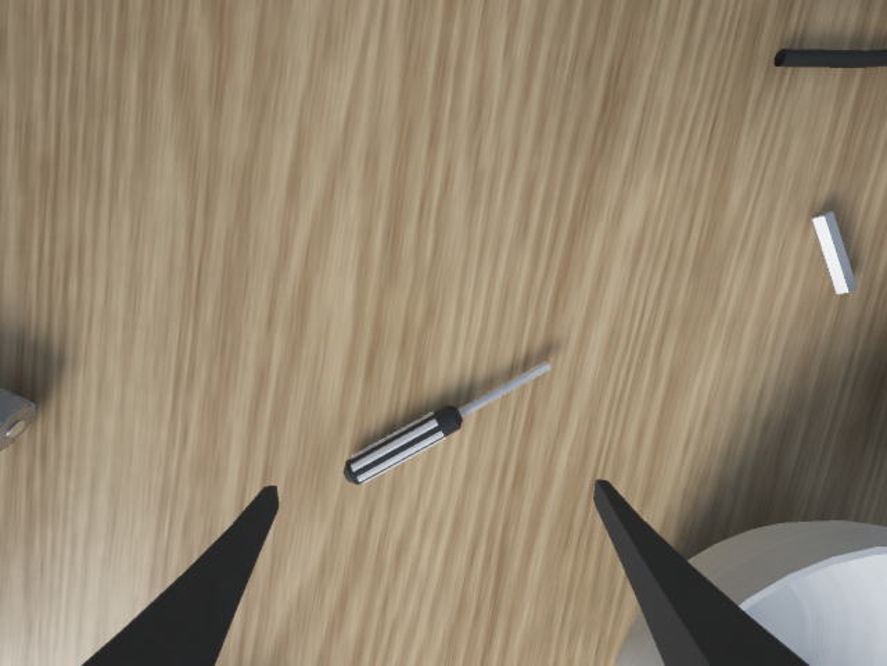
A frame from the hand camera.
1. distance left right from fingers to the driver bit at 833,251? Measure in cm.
17.6 cm right
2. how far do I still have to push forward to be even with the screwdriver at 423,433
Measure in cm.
6.6 cm
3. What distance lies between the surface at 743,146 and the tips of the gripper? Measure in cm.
19.6 cm
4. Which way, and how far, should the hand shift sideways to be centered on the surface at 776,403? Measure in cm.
16.2 cm right
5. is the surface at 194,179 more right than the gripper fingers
no
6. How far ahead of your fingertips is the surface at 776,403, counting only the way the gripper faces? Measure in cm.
9.2 cm
